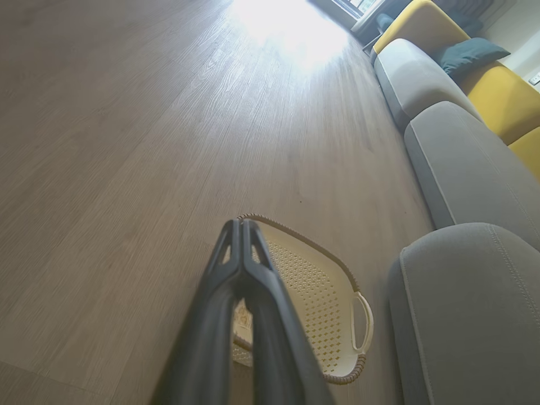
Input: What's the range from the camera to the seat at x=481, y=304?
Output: around 56.1 centimetres
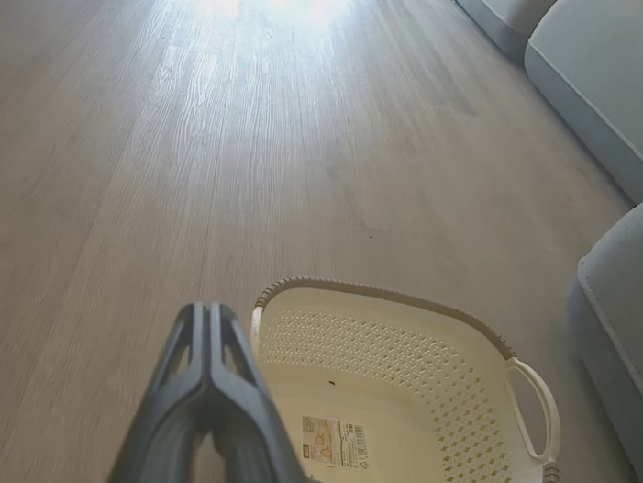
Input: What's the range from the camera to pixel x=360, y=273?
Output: around 77.1 centimetres
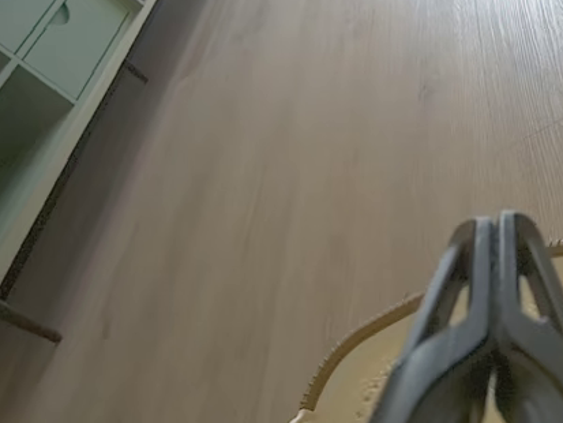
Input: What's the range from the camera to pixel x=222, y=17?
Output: around 195.7 centimetres
